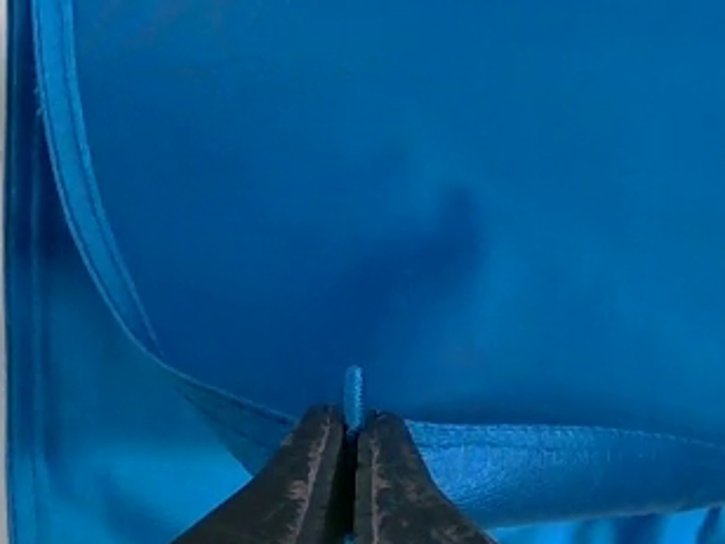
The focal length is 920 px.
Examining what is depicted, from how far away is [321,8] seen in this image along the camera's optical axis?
23.2cm

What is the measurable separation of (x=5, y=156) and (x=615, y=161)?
174mm

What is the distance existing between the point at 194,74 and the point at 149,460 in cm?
9.5

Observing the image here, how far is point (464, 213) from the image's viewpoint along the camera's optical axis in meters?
0.26

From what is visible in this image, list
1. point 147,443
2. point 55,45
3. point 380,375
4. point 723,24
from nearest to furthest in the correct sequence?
point 55,45
point 147,443
point 380,375
point 723,24

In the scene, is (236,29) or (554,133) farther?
(554,133)

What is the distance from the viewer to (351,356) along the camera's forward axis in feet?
0.82

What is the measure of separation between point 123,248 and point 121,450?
0.165ft

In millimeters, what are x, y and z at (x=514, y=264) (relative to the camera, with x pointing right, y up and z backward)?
(45, 2, -269)

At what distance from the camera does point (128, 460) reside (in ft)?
0.75

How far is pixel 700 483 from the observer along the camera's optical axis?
1.049 feet

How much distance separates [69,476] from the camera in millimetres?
223

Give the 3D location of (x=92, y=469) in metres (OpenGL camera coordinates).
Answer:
(-0.066, -0.049, -0.226)

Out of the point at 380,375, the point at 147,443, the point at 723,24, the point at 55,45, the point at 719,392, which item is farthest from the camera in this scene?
the point at 719,392

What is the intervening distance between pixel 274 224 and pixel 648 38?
0.432 ft

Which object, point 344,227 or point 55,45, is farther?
point 344,227

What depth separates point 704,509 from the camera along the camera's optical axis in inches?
12.91

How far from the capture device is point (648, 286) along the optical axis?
0.972 ft

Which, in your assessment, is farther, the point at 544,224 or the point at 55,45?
the point at 544,224

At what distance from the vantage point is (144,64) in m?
0.22

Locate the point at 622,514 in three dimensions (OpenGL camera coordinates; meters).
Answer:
(0.088, -0.082, -0.304)

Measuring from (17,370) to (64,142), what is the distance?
0.175 ft

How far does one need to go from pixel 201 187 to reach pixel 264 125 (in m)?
0.02
